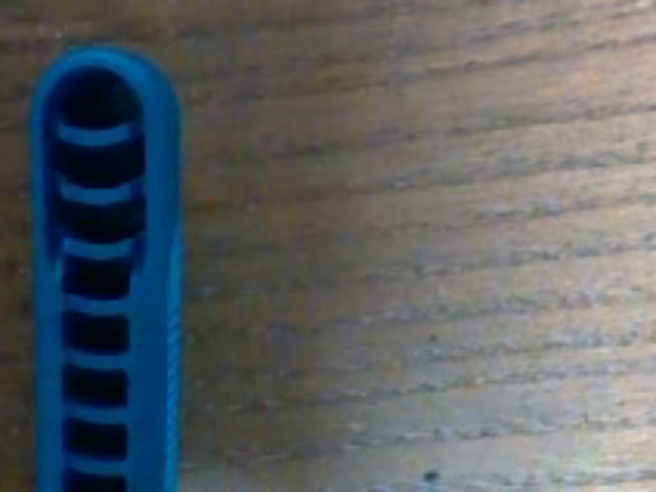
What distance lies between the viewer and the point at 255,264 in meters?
0.091

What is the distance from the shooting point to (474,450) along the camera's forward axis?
0.099m

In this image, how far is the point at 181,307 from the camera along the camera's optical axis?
89 mm

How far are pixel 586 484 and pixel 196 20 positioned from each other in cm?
5.7

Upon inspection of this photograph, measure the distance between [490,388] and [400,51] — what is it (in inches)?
1.25

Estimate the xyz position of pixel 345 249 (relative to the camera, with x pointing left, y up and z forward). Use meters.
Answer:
(-0.001, 0.000, 0.093)

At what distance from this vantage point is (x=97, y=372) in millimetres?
80

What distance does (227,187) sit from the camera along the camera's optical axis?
0.293ft

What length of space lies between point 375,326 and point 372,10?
27mm

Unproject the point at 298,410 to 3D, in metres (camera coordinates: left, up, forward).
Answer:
(0.003, -0.015, 0.094)

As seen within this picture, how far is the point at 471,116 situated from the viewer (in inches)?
3.73

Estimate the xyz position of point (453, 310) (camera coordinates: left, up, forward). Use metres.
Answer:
(-0.011, -0.006, 0.097)

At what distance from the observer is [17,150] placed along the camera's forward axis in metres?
0.084

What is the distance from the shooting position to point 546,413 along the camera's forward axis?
0.330 ft

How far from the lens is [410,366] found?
0.315ft

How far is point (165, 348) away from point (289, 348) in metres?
0.017

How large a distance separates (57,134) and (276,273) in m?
0.025

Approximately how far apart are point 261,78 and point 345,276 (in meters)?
0.019
